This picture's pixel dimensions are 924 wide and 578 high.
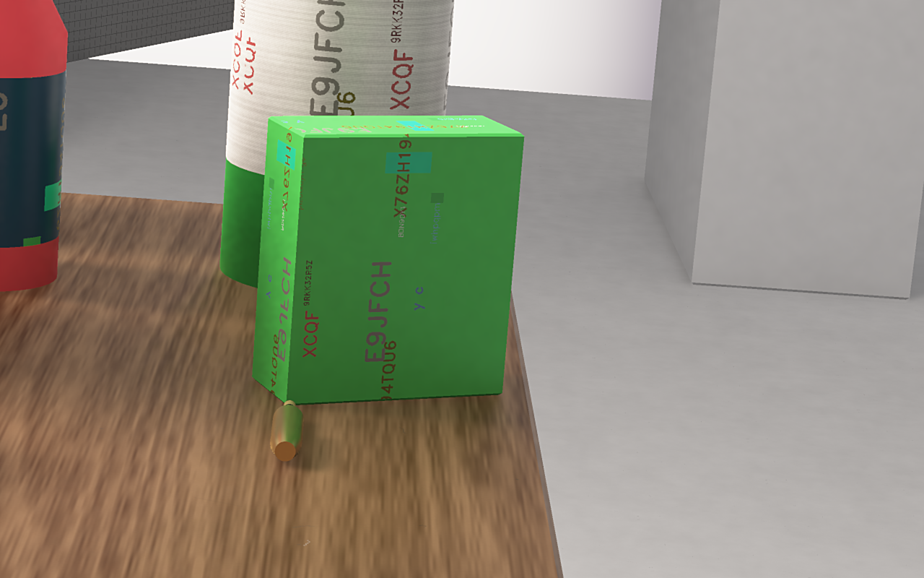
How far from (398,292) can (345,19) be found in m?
0.137

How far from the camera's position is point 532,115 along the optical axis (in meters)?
4.992

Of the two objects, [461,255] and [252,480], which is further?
[461,255]

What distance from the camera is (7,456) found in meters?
0.719

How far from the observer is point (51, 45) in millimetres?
881

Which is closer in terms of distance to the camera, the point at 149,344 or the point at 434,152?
the point at 434,152

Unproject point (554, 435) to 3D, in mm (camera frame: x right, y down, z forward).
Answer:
(104, 163, 2981)

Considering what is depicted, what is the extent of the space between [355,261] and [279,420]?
0.207 ft

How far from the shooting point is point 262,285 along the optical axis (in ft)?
2.625

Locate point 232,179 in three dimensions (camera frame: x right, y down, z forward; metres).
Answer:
(-0.080, -0.038, 0.928)

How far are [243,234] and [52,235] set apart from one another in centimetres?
6.7

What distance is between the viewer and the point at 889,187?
146.44 inches

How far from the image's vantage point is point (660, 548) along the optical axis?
103.72 inches

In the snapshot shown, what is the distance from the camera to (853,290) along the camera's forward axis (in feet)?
12.315

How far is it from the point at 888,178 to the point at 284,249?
3.007 m

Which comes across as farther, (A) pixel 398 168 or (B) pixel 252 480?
(A) pixel 398 168

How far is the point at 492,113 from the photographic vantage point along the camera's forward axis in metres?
4.973
